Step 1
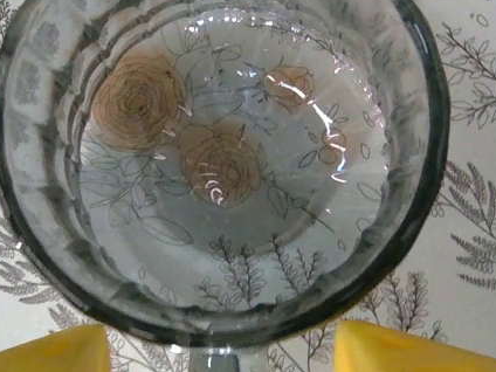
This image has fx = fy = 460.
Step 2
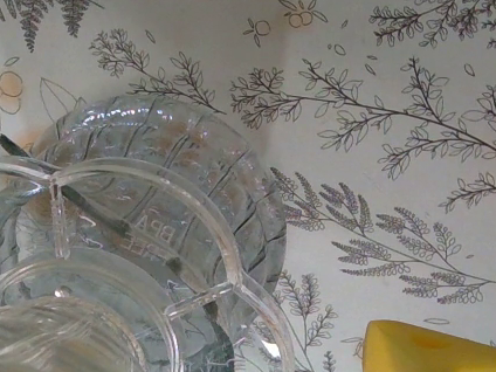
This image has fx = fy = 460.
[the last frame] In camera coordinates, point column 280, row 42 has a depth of 18 cm.
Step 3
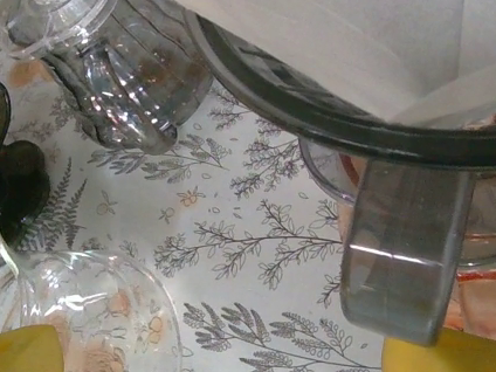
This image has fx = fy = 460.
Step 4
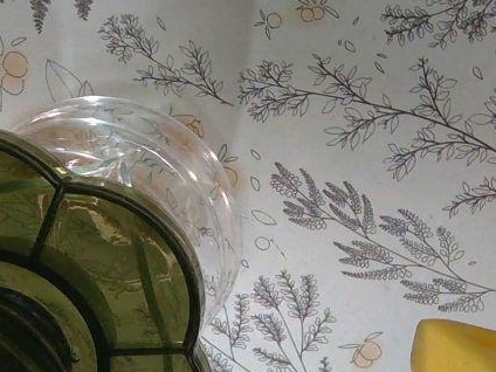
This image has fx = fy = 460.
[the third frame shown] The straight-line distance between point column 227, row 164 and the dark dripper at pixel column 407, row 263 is 20 cm.
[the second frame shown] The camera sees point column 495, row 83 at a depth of 18 cm.
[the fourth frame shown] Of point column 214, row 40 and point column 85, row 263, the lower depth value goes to point column 85, row 263.
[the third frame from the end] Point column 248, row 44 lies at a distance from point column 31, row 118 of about 10 cm.
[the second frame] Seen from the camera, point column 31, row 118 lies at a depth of 18 cm.
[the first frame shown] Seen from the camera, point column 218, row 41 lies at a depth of 17 cm.
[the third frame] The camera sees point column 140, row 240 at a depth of 27 cm.
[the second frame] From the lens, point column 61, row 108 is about 18 cm away.
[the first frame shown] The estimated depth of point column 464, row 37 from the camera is 17 cm.
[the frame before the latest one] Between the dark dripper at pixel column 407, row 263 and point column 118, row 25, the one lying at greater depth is point column 118, row 25.
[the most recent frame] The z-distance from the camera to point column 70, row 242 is 9 cm.
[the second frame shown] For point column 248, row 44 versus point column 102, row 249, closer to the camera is point column 102, row 249.
